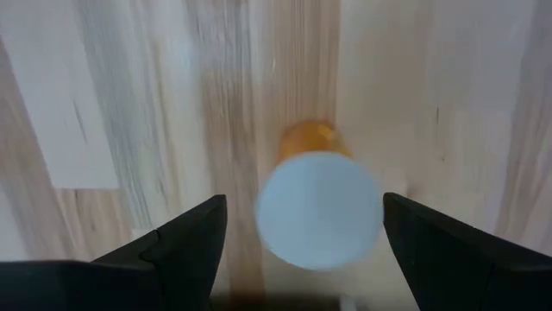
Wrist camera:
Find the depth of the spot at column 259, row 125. 15.0cm
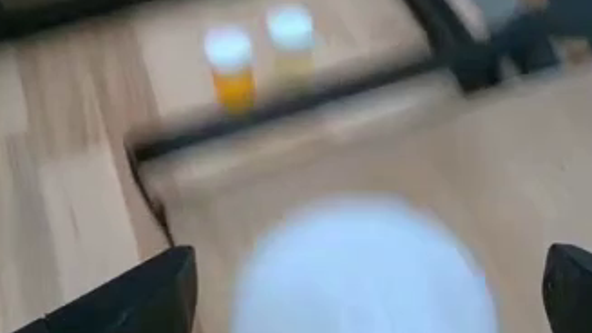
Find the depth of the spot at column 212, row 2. 42.7cm
